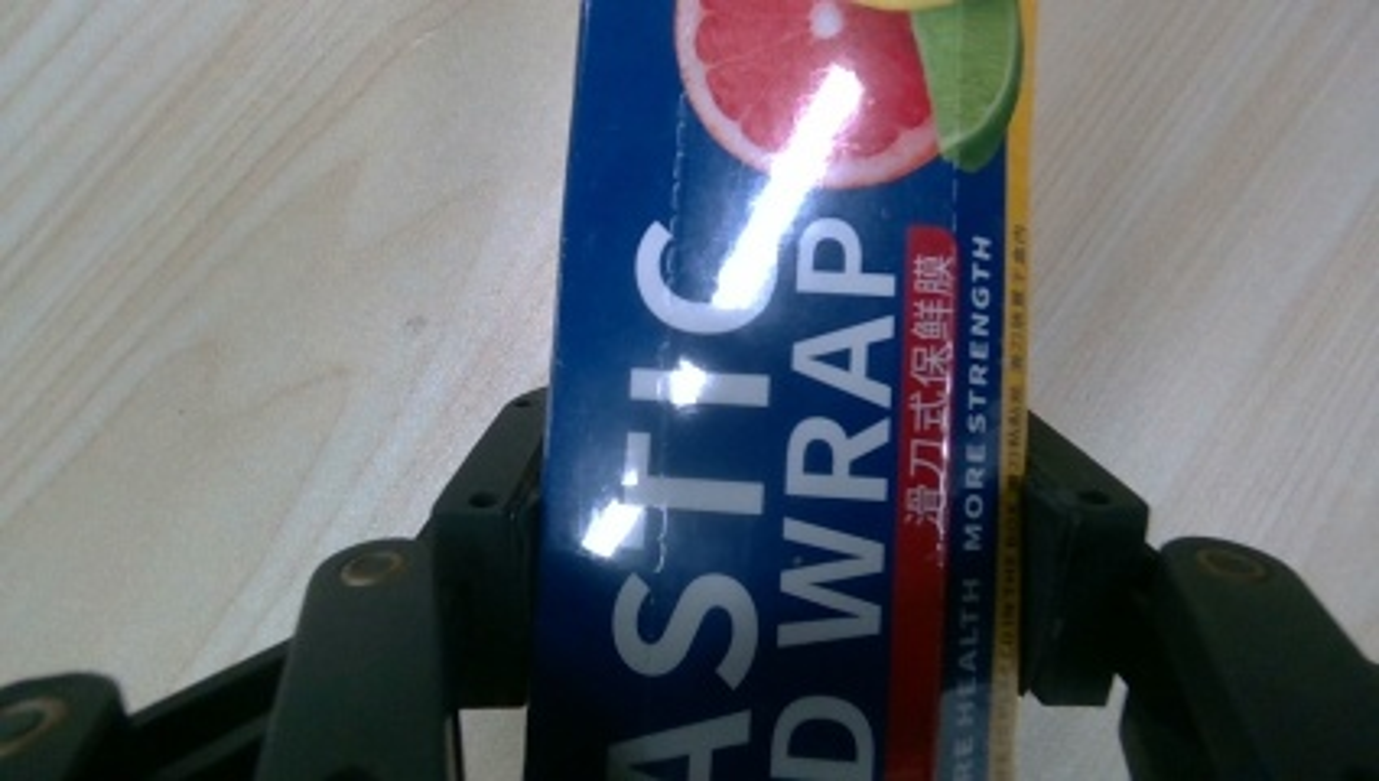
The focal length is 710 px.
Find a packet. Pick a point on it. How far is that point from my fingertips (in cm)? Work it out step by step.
Where the fingertips would meet: at (753, 431), depth ≈ 11.2 cm
Packet: at (778, 558), depth ≈ 6.7 cm
Forward = object depth - fingertip depth = 6.7 - 11.2 = -4.5 cm
Right of the fingertips ≈ -0.2 cm
Down from the fingertips ≈ 0.9 cm
Total distance = sqrt(forward^2 + right^2 + down^2) = sqrt((-4.5)^2 + (-0.2)^2 + 0.9^2) = 4.6 cm
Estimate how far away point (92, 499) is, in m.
0.116
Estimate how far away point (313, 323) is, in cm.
11.9
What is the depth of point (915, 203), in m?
0.066
